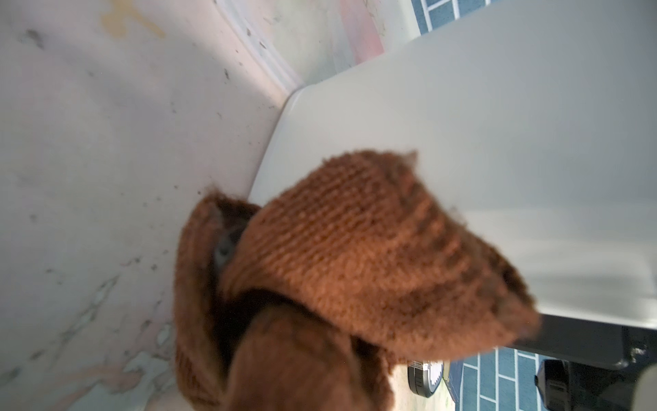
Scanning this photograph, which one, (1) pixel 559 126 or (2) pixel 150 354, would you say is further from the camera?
(2) pixel 150 354

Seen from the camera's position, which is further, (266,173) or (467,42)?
(266,173)

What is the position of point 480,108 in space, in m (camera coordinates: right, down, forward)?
(0.052, -0.034, 0.075)

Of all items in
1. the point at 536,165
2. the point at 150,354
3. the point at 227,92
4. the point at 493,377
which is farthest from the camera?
the point at 493,377

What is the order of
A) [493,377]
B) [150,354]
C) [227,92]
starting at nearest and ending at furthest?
1. [150,354]
2. [227,92]
3. [493,377]

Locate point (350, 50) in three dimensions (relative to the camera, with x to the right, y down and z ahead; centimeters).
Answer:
(2.6, -13.9, 20.0)

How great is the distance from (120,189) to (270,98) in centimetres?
8.4

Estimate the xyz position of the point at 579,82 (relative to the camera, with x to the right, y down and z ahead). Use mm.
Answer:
(70, -35, 63)

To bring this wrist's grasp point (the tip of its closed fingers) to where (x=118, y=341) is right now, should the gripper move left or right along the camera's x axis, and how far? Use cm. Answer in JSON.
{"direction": "left", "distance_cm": 6.9}

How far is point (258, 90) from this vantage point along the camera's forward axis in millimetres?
123

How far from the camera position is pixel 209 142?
103 mm

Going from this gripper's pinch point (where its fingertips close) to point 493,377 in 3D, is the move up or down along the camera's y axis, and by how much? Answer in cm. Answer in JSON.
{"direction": "down", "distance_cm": 34.9}

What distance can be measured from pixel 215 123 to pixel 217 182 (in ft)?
0.083

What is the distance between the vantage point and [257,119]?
0.404 ft

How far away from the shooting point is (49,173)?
2.61 inches

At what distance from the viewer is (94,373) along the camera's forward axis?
2.85 inches

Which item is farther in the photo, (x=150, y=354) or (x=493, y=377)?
(x=493, y=377)

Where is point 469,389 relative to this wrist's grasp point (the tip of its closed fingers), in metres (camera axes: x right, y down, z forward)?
(0.419, 0.394, 0.547)

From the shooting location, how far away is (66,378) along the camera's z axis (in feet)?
0.222

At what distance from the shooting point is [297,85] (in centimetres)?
14.7

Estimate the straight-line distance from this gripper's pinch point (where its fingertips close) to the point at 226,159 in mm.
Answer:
91

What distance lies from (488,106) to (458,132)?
1.2cm

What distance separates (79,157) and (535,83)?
14.1 cm

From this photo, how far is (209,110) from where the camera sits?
0.103m

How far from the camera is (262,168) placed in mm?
123

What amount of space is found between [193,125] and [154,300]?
2.64 inches

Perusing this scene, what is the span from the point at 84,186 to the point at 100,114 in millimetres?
23
